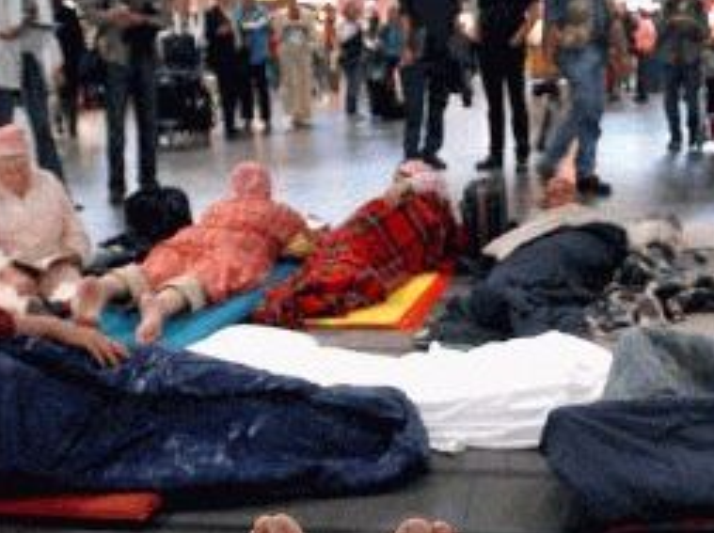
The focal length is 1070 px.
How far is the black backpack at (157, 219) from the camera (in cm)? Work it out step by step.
Opposite edges: (123, 215), (192, 215)
True span ≈ 33.5 cm
Span in the image = 192 - 123 = 69 px
Distance from the camera = focal length × true span / span in the image = 1070 × 33.5 / 69 = 519.5 cm
